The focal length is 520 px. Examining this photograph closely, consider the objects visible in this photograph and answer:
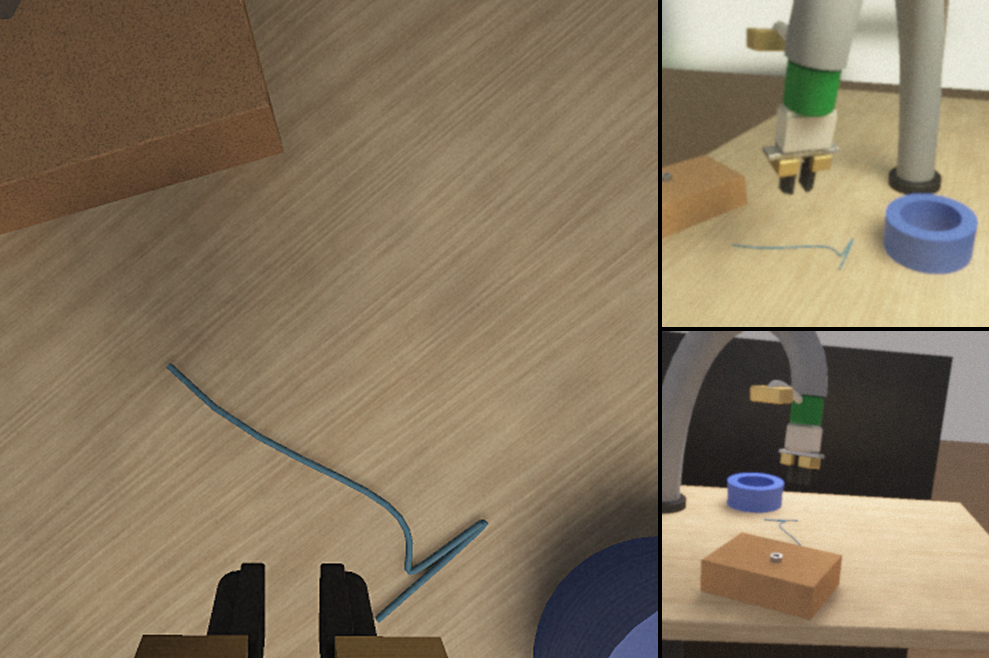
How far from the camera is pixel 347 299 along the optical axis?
24.2 centimetres

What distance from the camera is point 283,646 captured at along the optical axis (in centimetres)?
23.8

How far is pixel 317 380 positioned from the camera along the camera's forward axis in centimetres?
24.1

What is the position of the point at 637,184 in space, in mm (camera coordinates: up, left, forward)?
(64, -136, 240)

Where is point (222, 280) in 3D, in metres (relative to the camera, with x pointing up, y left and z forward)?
(0.023, 0.050, 0.244)

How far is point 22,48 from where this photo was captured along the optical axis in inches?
7.82

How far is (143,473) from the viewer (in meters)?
0.242

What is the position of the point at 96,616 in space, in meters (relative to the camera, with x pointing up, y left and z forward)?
(-0.136, 0.110, 0.241)

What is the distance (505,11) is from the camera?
244 mm

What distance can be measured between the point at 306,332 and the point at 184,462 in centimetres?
8.4

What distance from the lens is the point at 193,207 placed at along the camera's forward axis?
245mm

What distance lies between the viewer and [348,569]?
23.8 centimetres

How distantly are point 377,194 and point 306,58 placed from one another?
73 mm

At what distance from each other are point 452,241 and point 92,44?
169mm

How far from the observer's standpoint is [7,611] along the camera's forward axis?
242 mm
